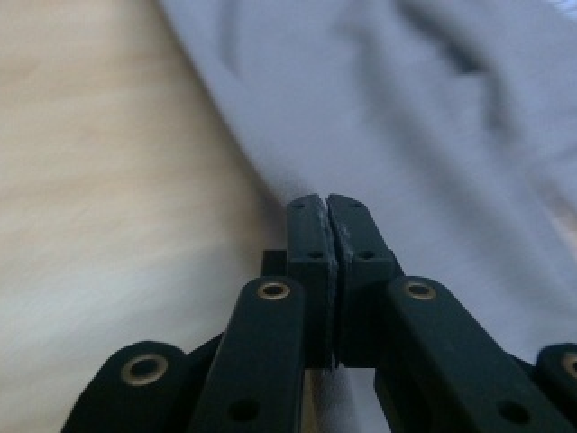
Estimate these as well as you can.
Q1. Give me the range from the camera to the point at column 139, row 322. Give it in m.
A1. 0.137 m

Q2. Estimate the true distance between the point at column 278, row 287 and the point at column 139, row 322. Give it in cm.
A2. 8.3 cm

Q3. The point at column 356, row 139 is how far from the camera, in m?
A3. 0.199 m

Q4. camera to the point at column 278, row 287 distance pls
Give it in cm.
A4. 7.5 cm

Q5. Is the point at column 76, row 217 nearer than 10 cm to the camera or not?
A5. no

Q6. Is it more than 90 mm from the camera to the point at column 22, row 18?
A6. yes

